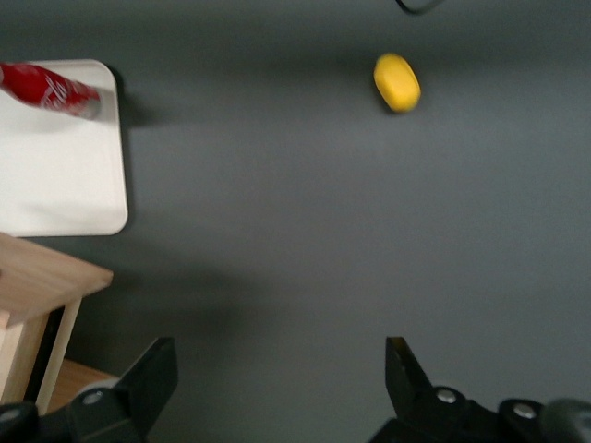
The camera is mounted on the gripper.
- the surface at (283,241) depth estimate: 584 millimeters
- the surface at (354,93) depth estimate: 551 millimeters
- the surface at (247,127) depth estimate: 559 millimeters
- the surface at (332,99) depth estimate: 552 millimeters
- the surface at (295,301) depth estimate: 598 millimeters
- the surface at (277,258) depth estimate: 588 millimeters
